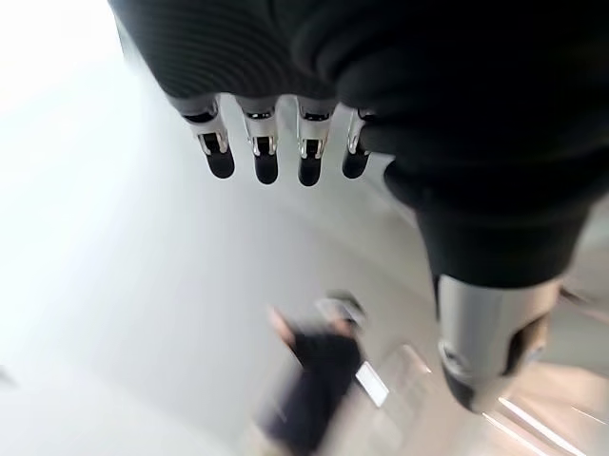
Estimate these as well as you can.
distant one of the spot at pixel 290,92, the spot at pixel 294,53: the spot at pixel 290,92
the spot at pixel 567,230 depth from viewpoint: 7.1 centimeters
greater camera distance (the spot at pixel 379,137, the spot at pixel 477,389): the spot at pixel 477,389
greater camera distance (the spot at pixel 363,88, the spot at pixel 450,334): the spot at pixel 450,334
